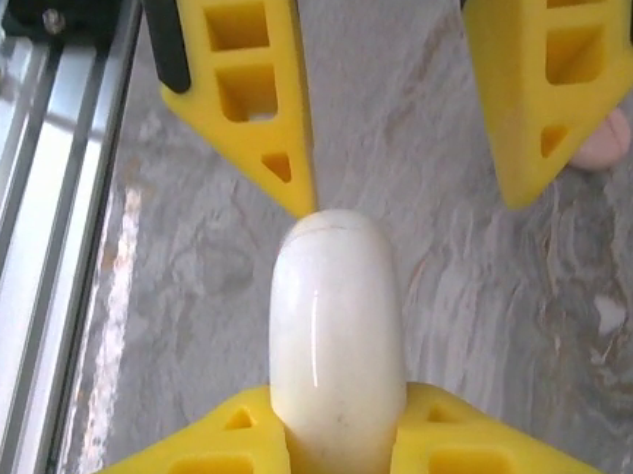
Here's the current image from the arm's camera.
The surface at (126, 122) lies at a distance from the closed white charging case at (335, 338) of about 31 cm.
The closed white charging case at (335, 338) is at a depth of 8 cm.
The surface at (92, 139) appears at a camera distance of 35 cm.
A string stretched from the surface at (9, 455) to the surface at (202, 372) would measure 10 cm.
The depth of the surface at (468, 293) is 32 cm.
